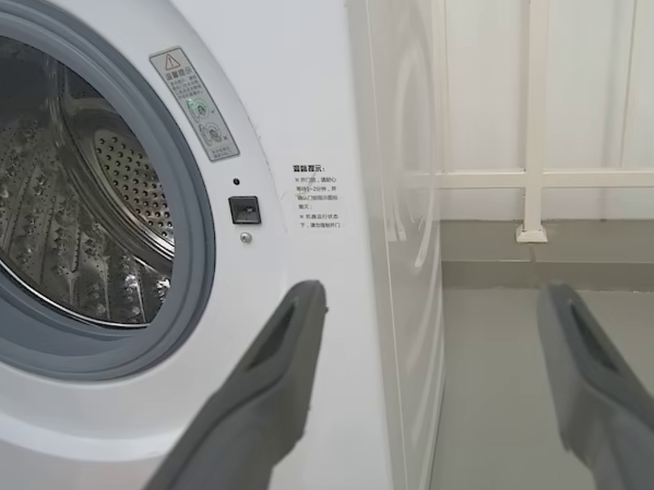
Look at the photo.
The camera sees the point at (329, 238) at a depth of 0.4 meters.
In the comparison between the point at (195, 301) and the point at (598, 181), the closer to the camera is the point at (195, 301).
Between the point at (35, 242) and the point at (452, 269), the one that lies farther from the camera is the point at (452, 269).
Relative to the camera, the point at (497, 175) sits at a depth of 1.3 meters.
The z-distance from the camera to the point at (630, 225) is 1.3 meters.
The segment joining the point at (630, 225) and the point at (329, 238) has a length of 1.2 meters.
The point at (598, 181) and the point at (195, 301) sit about 1.1 meters from each other.
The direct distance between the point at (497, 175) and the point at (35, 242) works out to 0.9 meters.
